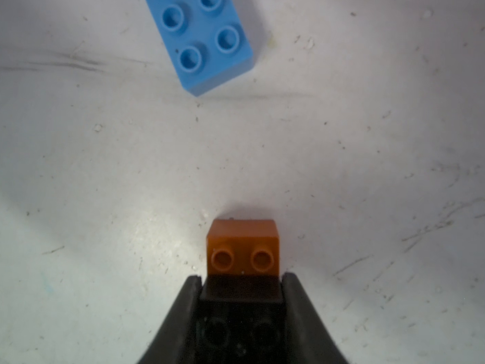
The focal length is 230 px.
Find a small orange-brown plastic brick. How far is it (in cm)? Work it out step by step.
Position in the image: (241, 241)
Edge pixels: (206, 247), (278, 248)
Span in the image = √((278 − 206)² + (248 − 247)²) = 72 px
True span ≈ 3.2 cm
Depth = focal length × true span ÷ span in the image = 230 × 3.2 ÷ 72 = 10.2 cm
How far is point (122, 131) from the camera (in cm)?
11.5
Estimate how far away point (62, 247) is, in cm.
12.3
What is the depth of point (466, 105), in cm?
10.7
